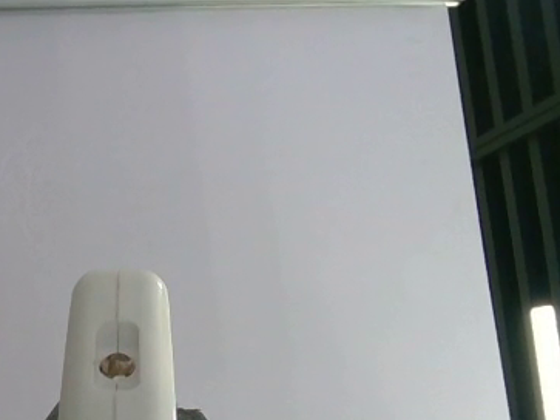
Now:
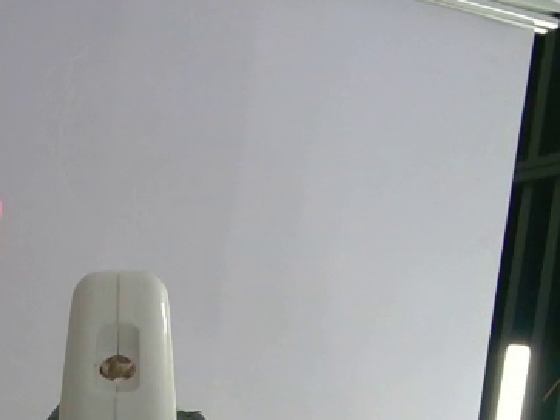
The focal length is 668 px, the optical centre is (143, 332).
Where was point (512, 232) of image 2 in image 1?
[501, 199]
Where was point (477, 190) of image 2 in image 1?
[436, 163]
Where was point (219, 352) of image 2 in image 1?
[230, 377]
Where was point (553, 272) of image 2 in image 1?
[552, 227]
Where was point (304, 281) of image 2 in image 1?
[293, 289]
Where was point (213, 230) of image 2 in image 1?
[193, 263]
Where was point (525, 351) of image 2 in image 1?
[548, 308]
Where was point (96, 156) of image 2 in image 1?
[66, 223]
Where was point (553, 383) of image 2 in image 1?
out of view
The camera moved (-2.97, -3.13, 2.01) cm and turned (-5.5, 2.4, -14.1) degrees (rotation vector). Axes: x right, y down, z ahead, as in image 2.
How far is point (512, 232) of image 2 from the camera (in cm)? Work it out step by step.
In image 1: (501, 199)
Lens distortion: small
Corrected for the turn = (501, 199) rotated by (5.5, -2.4, 14.1) degrees = (501, 224)
Parallax in x = 501 - 512 = -11 px
Pixels from centre = 501 - 143 = 358 px
Depth = (focal length * move right - pixels from centre * move ahead) / parallax = (668 * (-2.97) - 358 * 2.01) / (-11) = (-1983.96 - 719.58) / (-11) = -2703.54 / (-11) = 245.8 cm
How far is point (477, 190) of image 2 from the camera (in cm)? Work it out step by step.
In image 1: (436, 163)
Lens distortion: small
Corrected for the turn = (436, 163) rotated by (5.5, -2.4, 14.1) degrees = (450, 172)
Parallax in x = 450 - 477 = -27 px
Pixels from centre = 450 - 143 = 307 px
Depth = (focal length * move right - pixels from centre * move ahead) / parallax = (668 * (-2.97) - 307 * 2.01) / (-27) = (-1983.96 - 617.07) / (-27) = -2601.03 / (-27) = 96.3 cm
